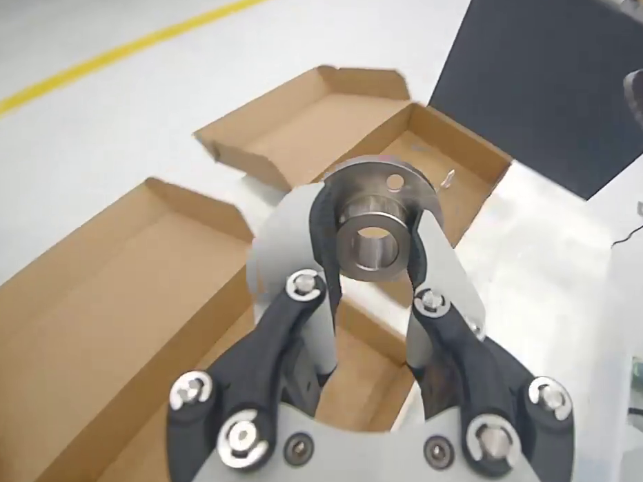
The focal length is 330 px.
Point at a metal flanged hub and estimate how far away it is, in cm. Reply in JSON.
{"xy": [380, 196], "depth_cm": 12.8}
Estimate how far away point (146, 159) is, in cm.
134.6
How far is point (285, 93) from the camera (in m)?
0.654
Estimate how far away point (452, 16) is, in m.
2.713
